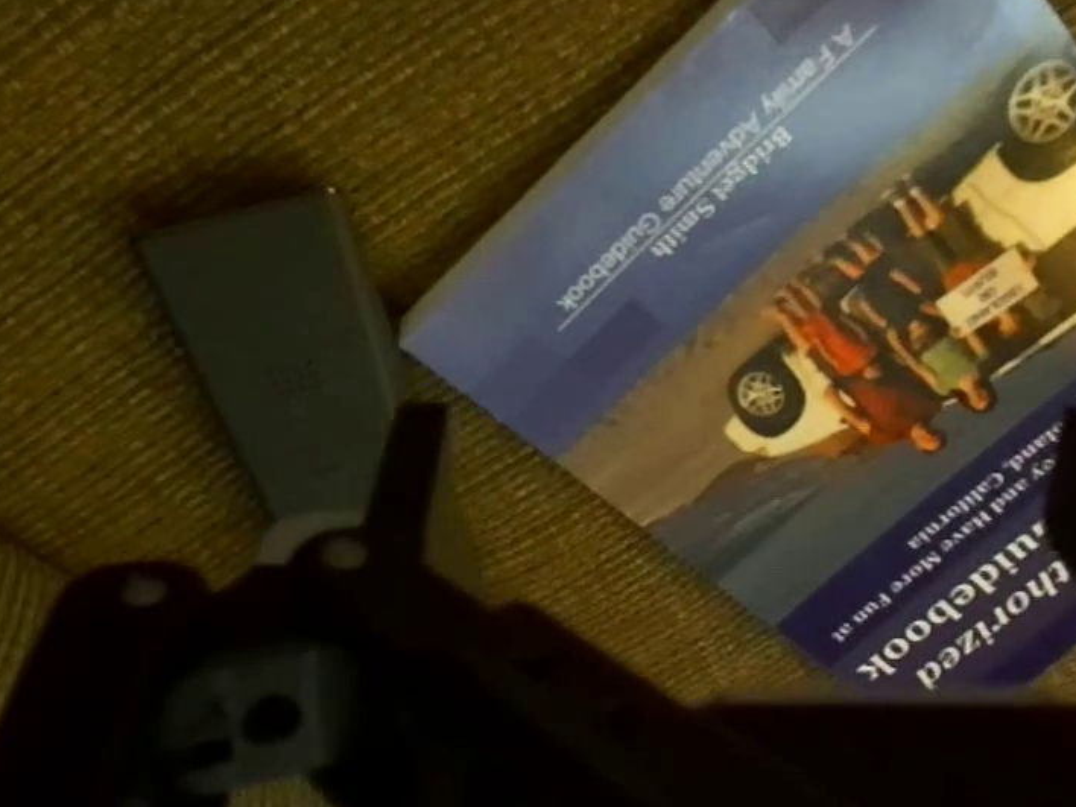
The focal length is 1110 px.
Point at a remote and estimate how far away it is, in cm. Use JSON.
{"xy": [272, 330], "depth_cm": 24.2}
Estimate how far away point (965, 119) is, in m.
0.253
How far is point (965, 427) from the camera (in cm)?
29.5
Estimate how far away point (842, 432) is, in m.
0.289
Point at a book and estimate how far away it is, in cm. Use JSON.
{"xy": [771, 278], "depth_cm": 26.4}
